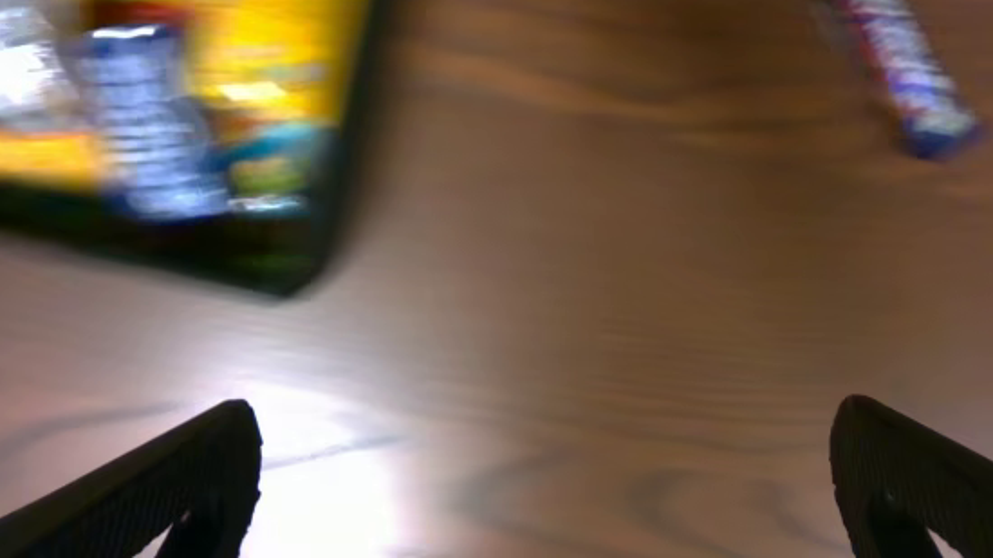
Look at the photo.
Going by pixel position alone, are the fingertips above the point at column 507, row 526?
Yes
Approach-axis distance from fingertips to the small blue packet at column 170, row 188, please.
15.1 cm
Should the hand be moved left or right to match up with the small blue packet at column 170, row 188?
Left
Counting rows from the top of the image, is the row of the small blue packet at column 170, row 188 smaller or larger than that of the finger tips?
Smaller
